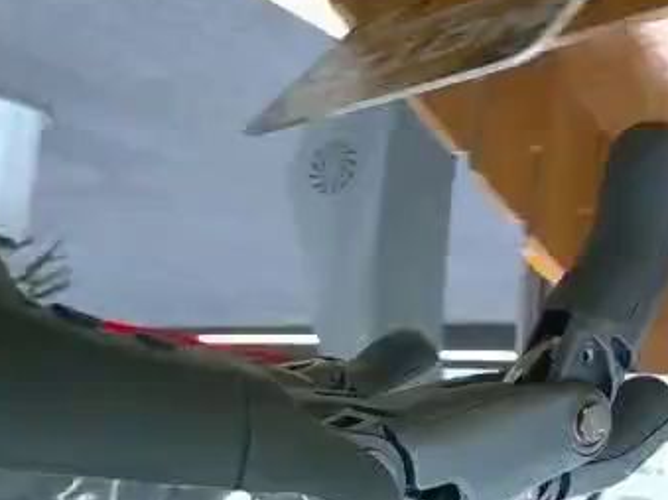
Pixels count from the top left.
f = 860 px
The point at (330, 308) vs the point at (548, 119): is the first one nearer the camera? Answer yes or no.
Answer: no
